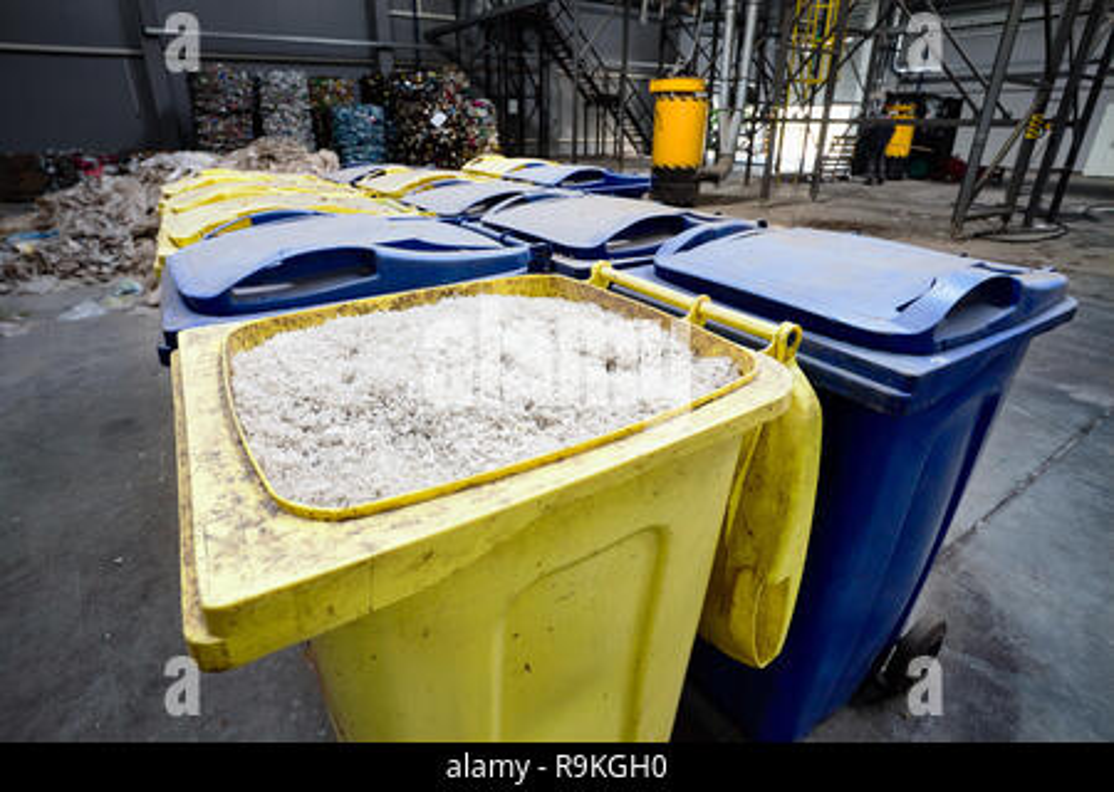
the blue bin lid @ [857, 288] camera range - 97 centimetres
